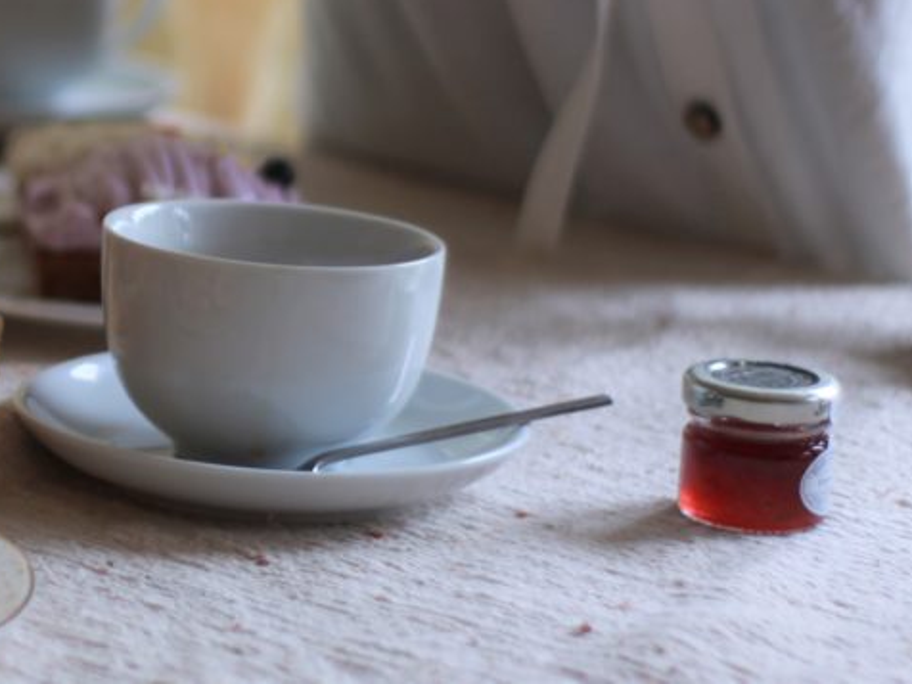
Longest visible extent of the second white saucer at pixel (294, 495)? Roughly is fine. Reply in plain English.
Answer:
The longest side of the second white saucer at pixel (294, 495) is approximately 6 inches.
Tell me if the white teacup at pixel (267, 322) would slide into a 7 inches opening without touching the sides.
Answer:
yes
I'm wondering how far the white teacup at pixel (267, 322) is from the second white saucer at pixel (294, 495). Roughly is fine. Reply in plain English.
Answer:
The white teacup at pixel (267, 322) lies at a distance from the second white saucer at pixel (294, 495) of about 2 inches.
